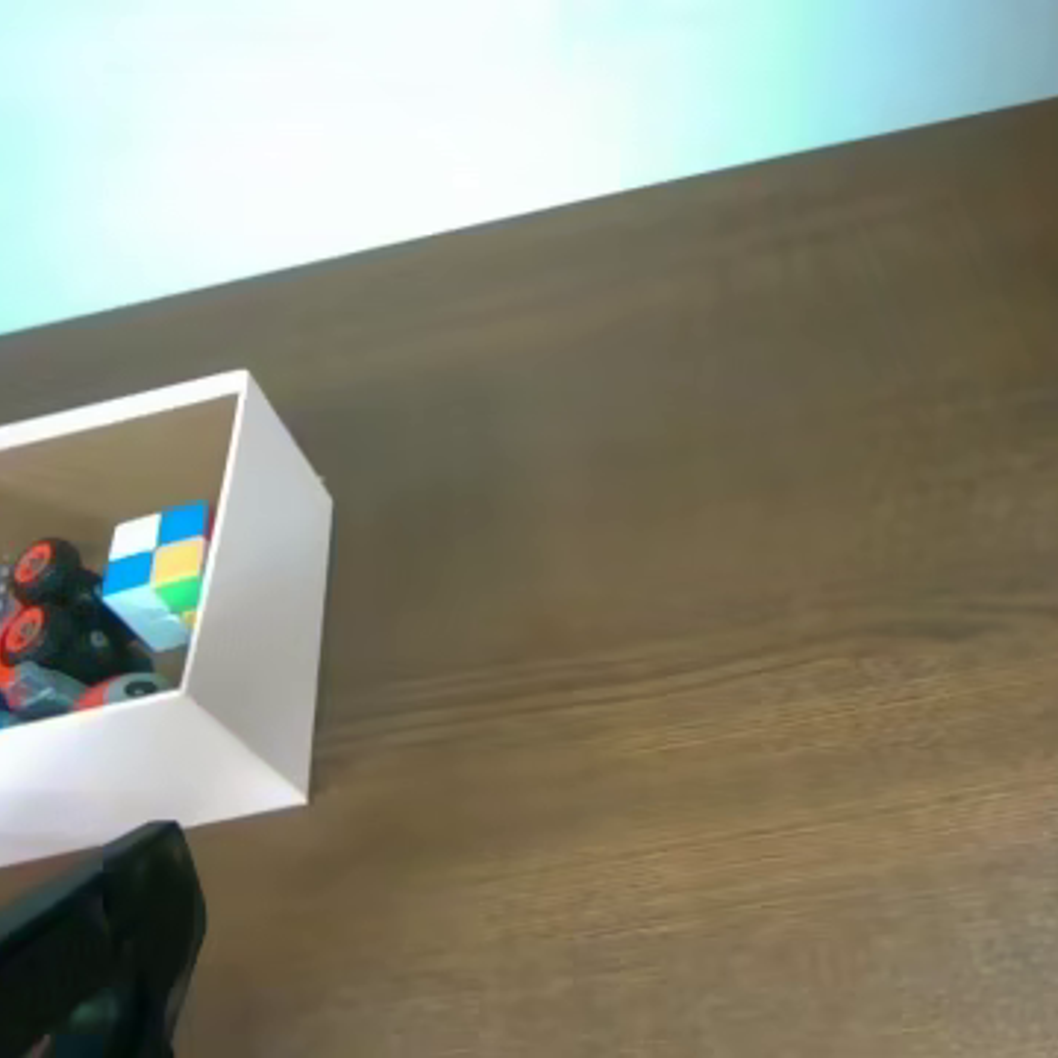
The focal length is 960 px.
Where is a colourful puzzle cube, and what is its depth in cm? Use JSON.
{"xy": [160, 542], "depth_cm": 47.6}
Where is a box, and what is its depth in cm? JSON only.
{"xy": [30, 792], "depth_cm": 38.6}
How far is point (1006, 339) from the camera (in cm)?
54.4
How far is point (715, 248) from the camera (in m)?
0.644
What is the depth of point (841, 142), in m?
0.700
